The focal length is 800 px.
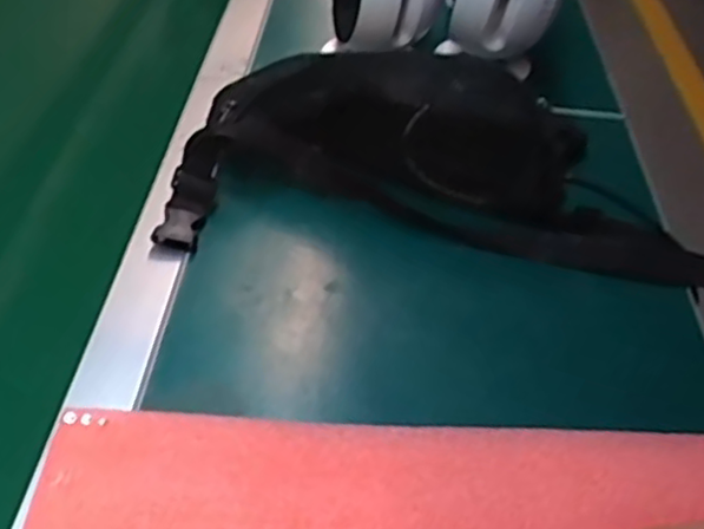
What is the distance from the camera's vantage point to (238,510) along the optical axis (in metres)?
0.39

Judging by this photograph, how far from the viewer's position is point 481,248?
0.57 m

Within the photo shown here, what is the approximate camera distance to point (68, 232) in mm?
1048

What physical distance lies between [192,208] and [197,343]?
0.12 metres

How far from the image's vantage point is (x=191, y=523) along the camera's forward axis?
385 millimetres

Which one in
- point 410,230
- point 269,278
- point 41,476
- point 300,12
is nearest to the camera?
point 41,476

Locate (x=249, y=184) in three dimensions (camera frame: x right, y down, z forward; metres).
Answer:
(-0.076, -0.059, 0.591)

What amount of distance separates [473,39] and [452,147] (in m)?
0.19

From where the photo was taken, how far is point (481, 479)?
1.366 feet

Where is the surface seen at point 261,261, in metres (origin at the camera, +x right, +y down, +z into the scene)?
(-0.061, -0.002, 0.541)

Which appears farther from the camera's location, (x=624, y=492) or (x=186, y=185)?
(x=186, y=185)

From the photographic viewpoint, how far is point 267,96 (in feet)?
2.06

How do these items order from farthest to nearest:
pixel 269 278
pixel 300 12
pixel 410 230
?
pixel 300 12, pixel 410 230, pixel 269 278

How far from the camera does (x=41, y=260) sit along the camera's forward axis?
1073mm

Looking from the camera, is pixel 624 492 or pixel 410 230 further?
pixel 410 230

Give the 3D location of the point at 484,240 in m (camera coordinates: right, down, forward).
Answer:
(0.095, -0.017, 0.573)

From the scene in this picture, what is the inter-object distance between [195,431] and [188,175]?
0.22m

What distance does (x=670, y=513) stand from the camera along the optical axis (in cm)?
40.7

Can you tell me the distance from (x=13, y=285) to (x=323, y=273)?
0.73 m

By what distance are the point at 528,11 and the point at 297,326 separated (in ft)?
1.47

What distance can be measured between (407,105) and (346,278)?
0.463 ft

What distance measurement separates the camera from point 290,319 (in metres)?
0.51

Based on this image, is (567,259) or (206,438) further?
(567,259)
